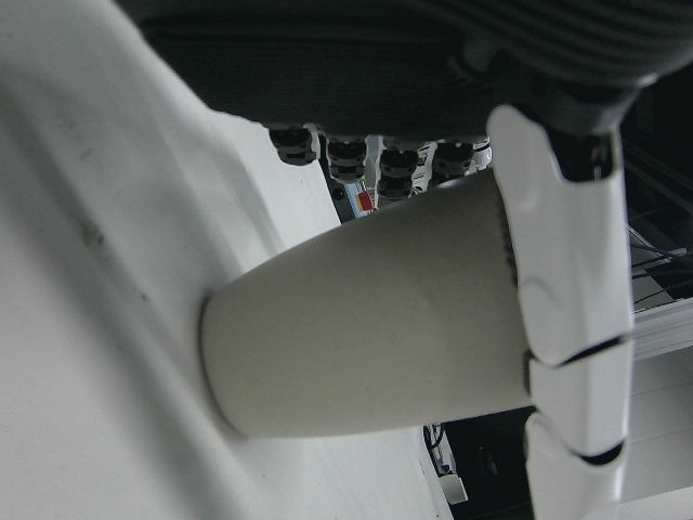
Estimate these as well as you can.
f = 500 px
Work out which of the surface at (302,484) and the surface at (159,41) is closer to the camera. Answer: The surface at (159,41)
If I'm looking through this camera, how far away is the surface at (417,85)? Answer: 0.082 m
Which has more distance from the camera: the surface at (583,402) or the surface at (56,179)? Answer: The surface at (56,179)
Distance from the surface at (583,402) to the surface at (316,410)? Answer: 0.081 m
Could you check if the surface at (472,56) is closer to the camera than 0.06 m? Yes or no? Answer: No
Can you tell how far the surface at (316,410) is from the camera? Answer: 0.146 m
